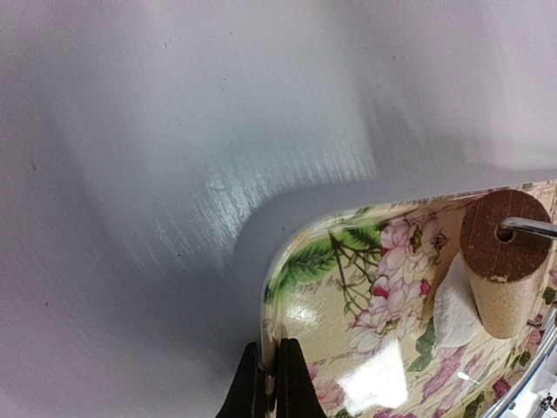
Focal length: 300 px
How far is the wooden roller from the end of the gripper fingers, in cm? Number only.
8.0
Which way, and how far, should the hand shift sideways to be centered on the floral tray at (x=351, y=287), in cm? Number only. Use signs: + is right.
2.8
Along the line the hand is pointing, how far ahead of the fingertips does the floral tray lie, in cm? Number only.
1.5
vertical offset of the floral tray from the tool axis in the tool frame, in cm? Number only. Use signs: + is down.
-1.8
